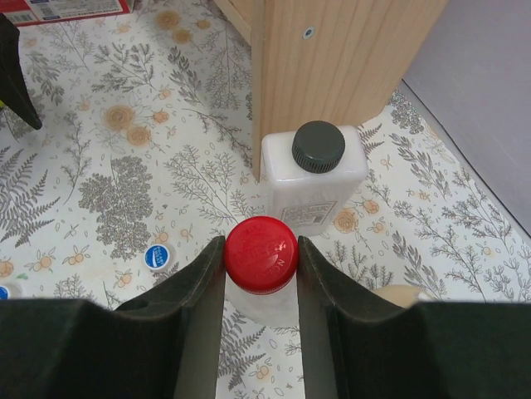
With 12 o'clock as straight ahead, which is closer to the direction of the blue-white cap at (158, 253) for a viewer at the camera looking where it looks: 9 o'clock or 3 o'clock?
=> 9 o'clock
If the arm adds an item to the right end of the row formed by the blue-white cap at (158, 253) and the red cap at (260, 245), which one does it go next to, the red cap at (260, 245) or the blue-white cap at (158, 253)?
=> the red cap
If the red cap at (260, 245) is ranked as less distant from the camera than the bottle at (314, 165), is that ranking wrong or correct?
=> correct
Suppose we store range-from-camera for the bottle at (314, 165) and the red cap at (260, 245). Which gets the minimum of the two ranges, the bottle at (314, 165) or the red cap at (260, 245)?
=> the red cap
